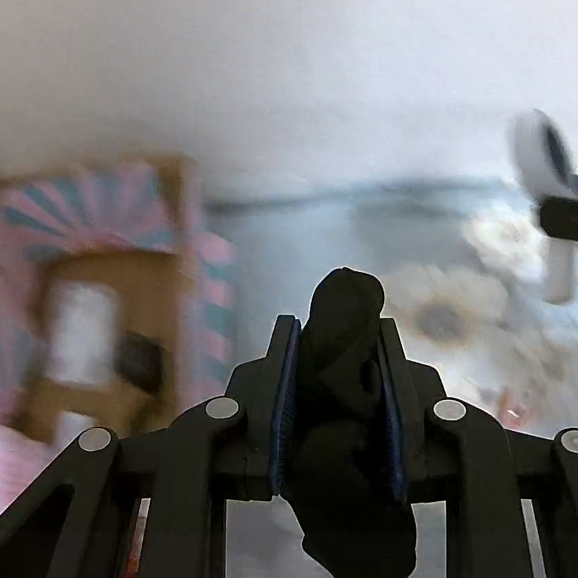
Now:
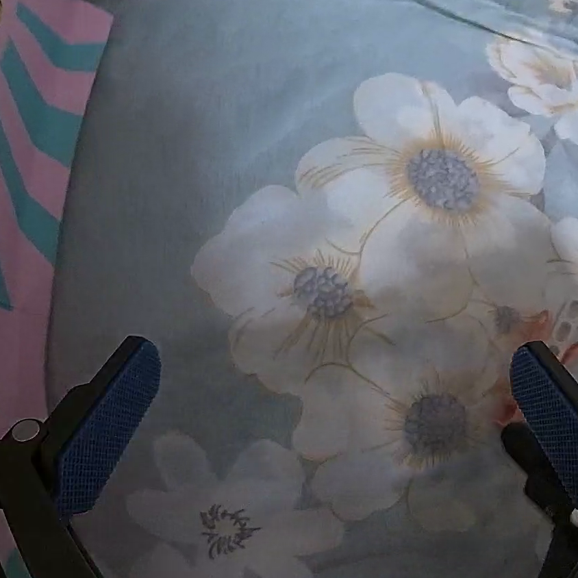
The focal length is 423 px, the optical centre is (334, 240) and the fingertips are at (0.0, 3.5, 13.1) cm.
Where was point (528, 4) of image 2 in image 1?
[491, 190]
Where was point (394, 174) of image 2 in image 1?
[412, 327]
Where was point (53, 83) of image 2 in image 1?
[207, 291]
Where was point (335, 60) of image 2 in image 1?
[370, 260]
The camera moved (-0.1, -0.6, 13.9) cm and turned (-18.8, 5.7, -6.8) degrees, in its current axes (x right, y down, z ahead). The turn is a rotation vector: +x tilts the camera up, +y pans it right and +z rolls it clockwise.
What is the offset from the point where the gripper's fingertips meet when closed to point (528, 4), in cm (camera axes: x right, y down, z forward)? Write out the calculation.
In image 1: (491, 190)
Lens distortion: too large to triangulate
Estimated depth ≈ 20.3 cm
Right of the camera ≈ 11.5 cm
Down from the camera ≈ -14.0 cm
From the fingertips = (right, down, depth) − fingertips = (11.5, -14.0, 20.3) − (0.0, 3.5, 13.1) = (11.5, -17.5, 7.2) cm
Between the fingers? no
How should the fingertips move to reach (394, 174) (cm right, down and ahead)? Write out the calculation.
In image 1: (412, 327)
Lens distortion: small
With the camera's turn undone = (412, 327) rotated by (18.8, -5.7, 6.8) degrees = (366, 193)
Disparity in x = 366 − 394 = -28 px
Pixels from centre = 366 − 334 = 32 px
Depth = (focal length × move right − pixels from centre × move ahead) ÷ disparity = (423 × (-0.1) − 32 × 13.9) ÷ (-28) = (-42.3 − 444.8) ÷ (-28) = -487.1 ÷ (-28) = 17.4 cm
Right of the camera = (x − centre x) × depth ÷ focal length = (394 − 334) × 17.4 ÷ 423 = 2.5 cm
Down from the camera = (y − centre y) × depth ÷ focal length = (174 − 240) × 17.4 ÷ 423 = -2.7 cm
From the fingertips = (right, down, depth) − fingertips = (2.5, -2.7, 17.4) − (0.0, 3.5, 13.1) = (2.5, -6.2, 4.3) cm
Between the fingers? no
